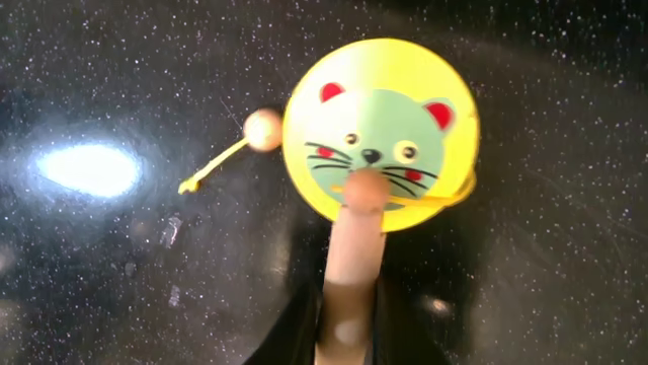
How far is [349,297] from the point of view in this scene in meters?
0.081

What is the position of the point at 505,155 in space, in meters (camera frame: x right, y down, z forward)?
(0.048, -0.008, 0.087)

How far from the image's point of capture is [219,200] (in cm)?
10.2

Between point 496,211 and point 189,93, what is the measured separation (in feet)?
0.309

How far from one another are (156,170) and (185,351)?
0.200 feet

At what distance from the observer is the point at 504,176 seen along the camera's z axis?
8.8 cm

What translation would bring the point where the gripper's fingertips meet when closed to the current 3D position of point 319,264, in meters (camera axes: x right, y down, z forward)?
(-0.001, -0.011, 0.001)

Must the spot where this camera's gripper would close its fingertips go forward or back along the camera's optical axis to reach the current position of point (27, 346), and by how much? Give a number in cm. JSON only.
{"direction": "forward", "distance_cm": 2.3}

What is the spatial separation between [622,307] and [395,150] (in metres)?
0.074

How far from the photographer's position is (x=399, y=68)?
0.257 ft

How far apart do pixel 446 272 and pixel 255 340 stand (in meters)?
0.063

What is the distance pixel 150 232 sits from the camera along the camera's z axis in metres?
0.107

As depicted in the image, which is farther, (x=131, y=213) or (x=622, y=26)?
(x=131, y=213)

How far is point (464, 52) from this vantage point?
8.5cm

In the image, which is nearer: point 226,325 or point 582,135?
point 582,135

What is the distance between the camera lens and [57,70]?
106mm

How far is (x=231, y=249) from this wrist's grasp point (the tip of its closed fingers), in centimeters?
3.3

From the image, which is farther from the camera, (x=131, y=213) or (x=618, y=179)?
(x=131, y=213)

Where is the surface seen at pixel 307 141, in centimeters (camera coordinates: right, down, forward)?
(-0.4, -1.1, 8.6)

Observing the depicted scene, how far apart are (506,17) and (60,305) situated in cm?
16.6

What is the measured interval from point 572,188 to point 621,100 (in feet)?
0.078

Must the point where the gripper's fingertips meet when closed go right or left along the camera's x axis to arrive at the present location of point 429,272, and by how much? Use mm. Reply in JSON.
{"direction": "right", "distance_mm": 30}

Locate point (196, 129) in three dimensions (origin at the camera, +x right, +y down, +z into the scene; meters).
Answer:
(-0.038, -0.017, 0.100)

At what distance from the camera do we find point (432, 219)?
0.301ft

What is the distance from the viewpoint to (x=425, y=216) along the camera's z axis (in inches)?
3.29
